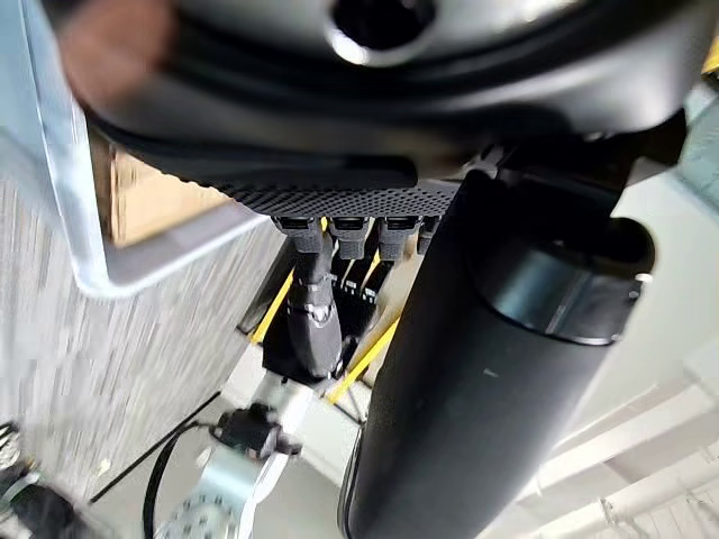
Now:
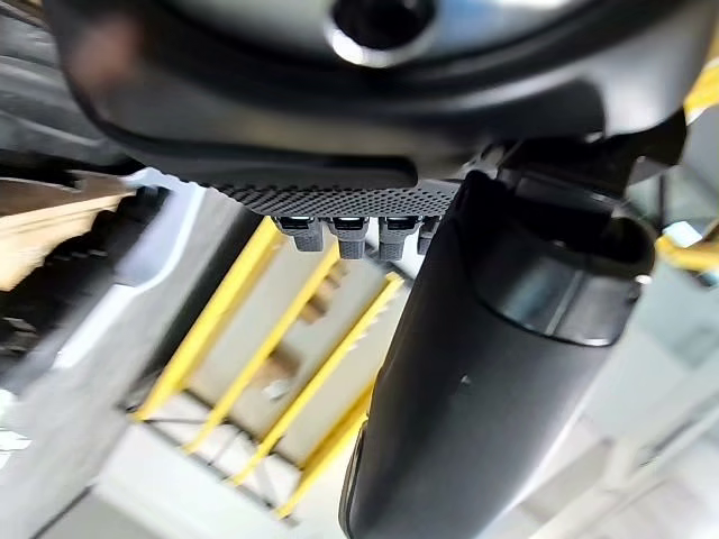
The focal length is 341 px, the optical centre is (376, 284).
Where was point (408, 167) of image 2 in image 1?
on the gripper
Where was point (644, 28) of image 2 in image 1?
on the gripper
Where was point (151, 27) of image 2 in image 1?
on the gripper
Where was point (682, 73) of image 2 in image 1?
on the gripper
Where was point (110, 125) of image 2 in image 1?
on the gripper
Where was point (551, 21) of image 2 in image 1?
on the gripper
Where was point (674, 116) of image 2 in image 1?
on the gripper
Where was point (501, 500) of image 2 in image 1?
on the gripper
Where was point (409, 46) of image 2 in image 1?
on the gripper
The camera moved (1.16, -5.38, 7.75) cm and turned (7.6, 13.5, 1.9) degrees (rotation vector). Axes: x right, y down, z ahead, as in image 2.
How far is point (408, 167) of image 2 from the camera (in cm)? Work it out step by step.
In image 1: it moves with the camera, so can't triangulate
Depth by eye ~ 5.9 cm
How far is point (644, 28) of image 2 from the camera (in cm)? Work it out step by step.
In image 1: it moves with the camera, so can't triangulate
Depth by eye ~ 3.7 cm
